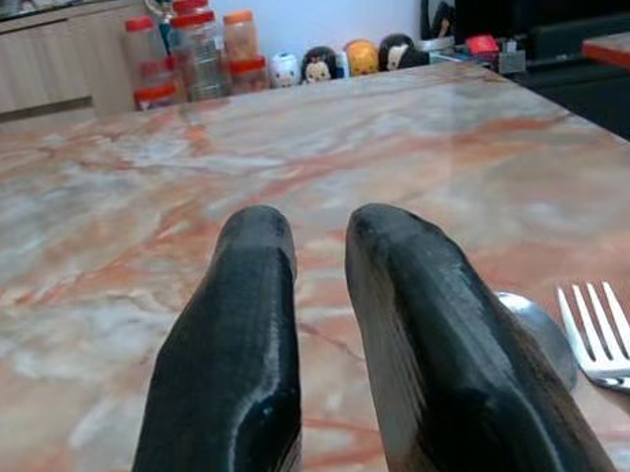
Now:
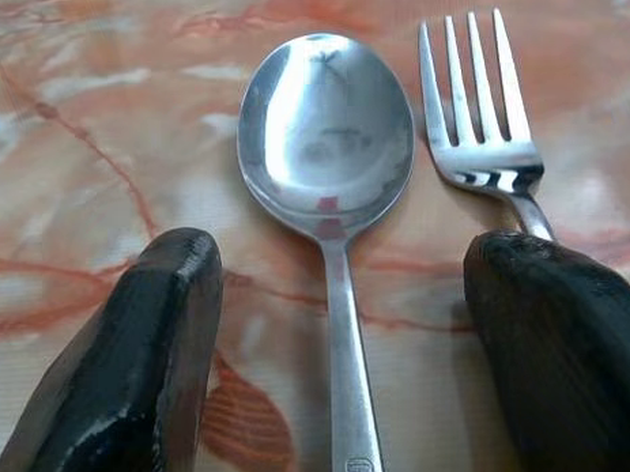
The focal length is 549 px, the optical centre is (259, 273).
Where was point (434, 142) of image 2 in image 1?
[579, 358]
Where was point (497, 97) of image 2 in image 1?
[615, 332]
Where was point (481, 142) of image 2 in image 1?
[610, 359]
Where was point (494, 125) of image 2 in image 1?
[617, 349]
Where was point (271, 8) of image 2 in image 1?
hidden
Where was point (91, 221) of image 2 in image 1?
[368, 399]
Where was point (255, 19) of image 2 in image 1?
hidden
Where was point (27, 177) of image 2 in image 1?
[314, 371]
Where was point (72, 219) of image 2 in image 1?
[356, 398]
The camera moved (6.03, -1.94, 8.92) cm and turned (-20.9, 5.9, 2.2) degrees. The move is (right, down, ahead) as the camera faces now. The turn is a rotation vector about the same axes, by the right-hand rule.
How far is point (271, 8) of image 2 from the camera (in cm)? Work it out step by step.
In image 1: hidden, so can't triangulate
Depth ≈ 18.8 cm
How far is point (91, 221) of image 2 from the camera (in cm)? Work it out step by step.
In image 1: (368, 399)
Lens distortion: small
Corrected for the turn = (368, 399) rotated by (20.9, -5.9, -2.2) degrees = (309, 193)
Parallax in x = 309 - 91 = 218 px
Pixels from centre = 309 - 259 = 50 px
Depth = (focal length × move right - pixels from centre × move ahead) / parallax = (549 × 6.03 - 50 × 8.92) / 218 = (3310.47 - 446) / 218 = 2864.47 / 218 = 13.1 cm
